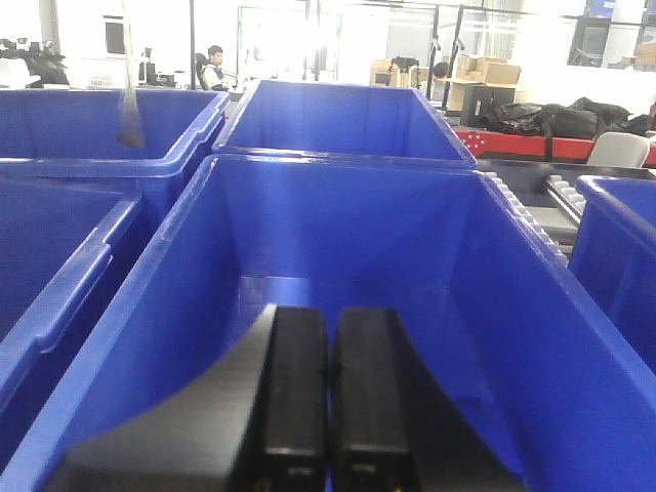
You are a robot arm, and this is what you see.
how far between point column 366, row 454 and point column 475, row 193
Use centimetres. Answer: 58 centimetres
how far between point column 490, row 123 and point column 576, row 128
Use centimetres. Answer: 41 centimetres
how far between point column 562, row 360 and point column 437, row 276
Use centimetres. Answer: 29 centimetres
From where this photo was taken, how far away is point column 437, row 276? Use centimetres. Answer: 67 centimetres
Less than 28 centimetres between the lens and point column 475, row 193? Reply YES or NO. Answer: NO
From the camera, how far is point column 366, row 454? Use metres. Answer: 0.07 metres
